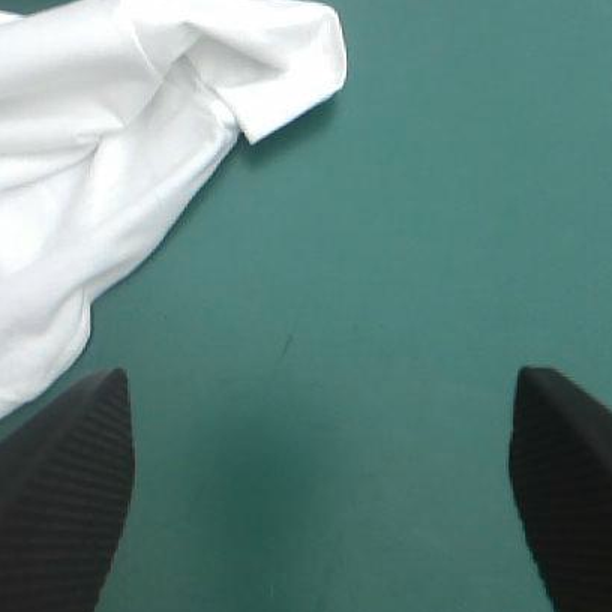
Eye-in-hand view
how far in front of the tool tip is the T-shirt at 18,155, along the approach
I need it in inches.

About 11.4 inches

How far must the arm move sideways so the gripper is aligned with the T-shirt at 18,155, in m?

Left by 0.161 meters

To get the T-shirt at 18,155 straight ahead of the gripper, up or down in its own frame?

Down

